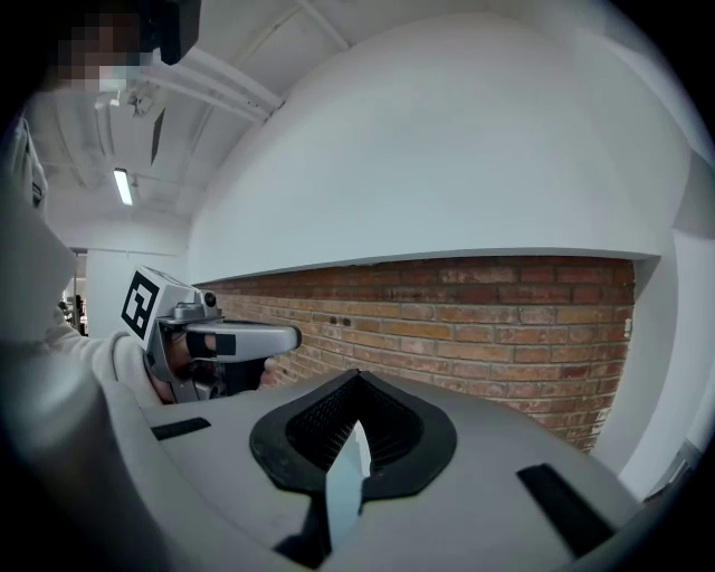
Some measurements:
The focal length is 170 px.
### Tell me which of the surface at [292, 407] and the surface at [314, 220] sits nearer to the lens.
The surface at [292, 407].

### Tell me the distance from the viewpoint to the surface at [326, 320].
Roughly 73.0 centimetres.

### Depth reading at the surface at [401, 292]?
Roughly 56.0 centimetres.

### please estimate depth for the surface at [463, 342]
Roughly 45.5 centimetres.

